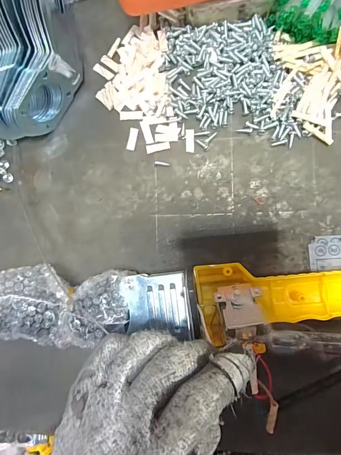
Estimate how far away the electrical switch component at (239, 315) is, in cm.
22.3
